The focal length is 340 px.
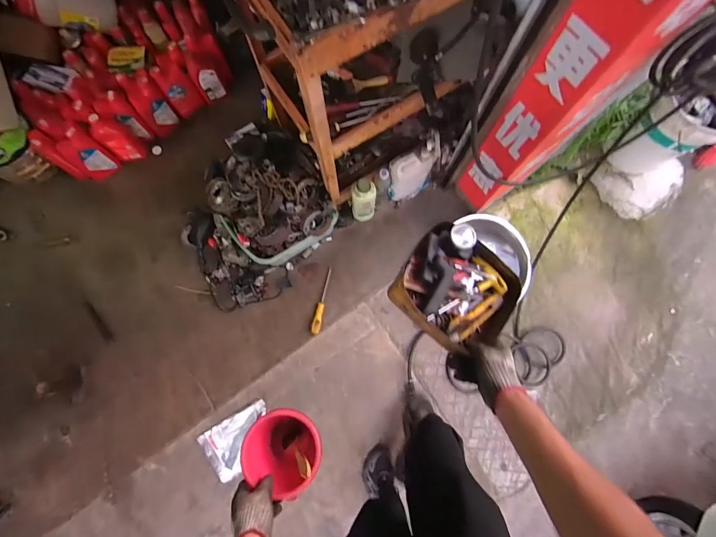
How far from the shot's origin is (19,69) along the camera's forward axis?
1292 millimetres

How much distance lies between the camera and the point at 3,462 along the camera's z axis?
3.849 feet

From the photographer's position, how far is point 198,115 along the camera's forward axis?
1.508m

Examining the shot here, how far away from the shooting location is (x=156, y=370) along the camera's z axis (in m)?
1.330

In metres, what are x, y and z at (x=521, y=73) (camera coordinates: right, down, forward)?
(0.389, -0.465, 0.801)

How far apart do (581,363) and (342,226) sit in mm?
1213

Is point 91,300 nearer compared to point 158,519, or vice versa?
point 158,519

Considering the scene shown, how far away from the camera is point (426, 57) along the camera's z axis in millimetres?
943

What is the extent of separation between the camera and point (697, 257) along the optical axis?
176.4 cm

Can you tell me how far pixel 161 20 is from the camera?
1.399 metres

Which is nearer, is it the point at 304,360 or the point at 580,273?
the point at 304,360

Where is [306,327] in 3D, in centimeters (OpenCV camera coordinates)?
(-19.7, 22.3, 128.3)

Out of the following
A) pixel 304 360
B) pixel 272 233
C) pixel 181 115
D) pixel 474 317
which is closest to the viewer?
pixel 474 317

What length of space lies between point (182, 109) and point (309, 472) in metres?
1.499

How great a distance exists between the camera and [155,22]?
138.1 cm

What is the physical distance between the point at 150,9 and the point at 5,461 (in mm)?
1794

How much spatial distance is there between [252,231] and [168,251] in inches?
19.27

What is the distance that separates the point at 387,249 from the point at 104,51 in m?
1.371

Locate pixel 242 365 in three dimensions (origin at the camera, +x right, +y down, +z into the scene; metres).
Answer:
(-0.426, 0.356, 1.248)

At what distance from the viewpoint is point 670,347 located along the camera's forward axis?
1.667m

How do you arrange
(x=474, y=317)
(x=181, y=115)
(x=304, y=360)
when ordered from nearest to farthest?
(x=474, y=317) < (x=304, y=360) < (x=181, y=115)

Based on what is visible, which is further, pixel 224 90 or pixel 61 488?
pixel 224 90

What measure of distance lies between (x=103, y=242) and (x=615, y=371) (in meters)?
2.282
